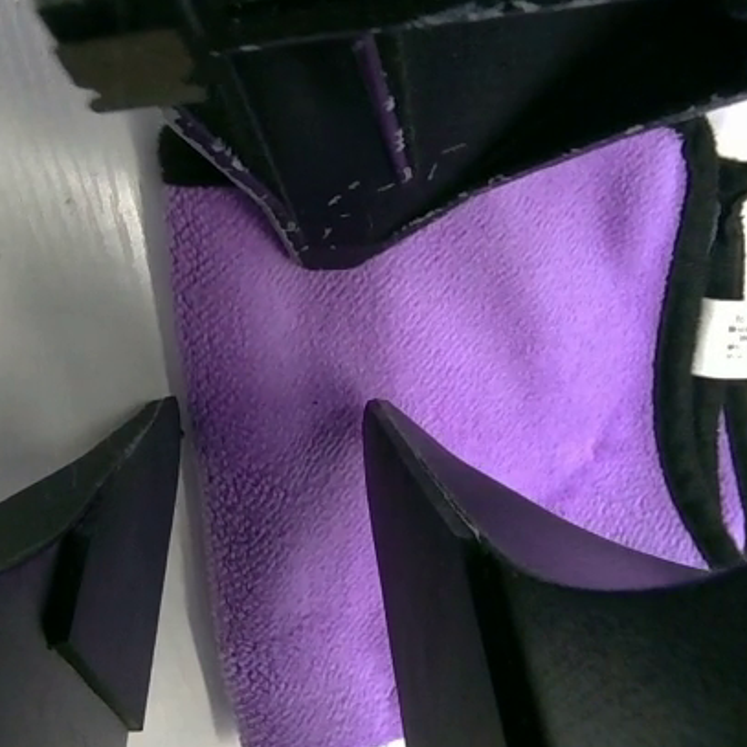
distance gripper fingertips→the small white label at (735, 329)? Approx. 12.8 cm.
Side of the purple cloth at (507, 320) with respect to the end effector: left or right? Right.
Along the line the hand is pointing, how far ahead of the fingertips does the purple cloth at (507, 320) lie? Approx. 2.6 cm.
